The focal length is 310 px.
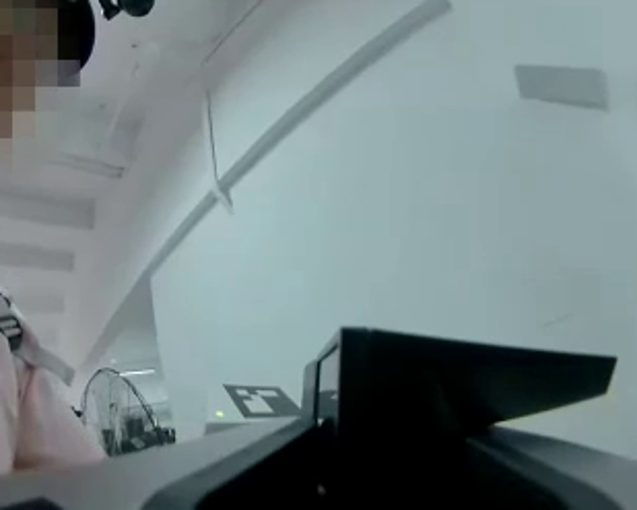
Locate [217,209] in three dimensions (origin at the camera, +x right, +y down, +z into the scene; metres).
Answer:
(-0.509, -0.226, 1.559)

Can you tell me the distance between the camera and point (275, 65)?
1.35 m

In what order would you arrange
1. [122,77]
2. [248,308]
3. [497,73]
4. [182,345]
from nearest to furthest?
[497,73] < [248,308] < [182,345] < [122,77]

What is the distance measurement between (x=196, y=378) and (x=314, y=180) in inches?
45.37

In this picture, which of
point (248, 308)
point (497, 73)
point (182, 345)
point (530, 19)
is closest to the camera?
point (530, 19)

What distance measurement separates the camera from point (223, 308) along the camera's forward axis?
4.632 feet

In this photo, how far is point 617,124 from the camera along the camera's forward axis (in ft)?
1.67

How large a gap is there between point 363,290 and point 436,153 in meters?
0.46

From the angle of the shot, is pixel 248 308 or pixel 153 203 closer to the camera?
pixel 248 308

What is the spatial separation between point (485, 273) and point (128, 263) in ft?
8.00

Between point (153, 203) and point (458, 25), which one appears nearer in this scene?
point (458, 25)

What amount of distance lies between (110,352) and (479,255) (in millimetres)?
3792

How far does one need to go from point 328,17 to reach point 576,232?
1.27 metres

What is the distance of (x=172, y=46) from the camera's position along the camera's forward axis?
173.7cm

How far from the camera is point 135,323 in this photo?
104.25 inches

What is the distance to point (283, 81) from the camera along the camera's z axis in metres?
1.28

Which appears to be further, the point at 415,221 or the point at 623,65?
the point at 415,221

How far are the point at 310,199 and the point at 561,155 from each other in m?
0.82

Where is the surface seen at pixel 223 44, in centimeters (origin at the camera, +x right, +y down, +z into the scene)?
(-63.6, -131.2, 176.3)

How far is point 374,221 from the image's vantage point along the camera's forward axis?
3.097ft

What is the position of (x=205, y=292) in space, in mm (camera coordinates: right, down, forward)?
(-567, 181, 1538)

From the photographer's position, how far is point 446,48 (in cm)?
84.9

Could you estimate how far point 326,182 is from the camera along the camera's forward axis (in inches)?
43.16
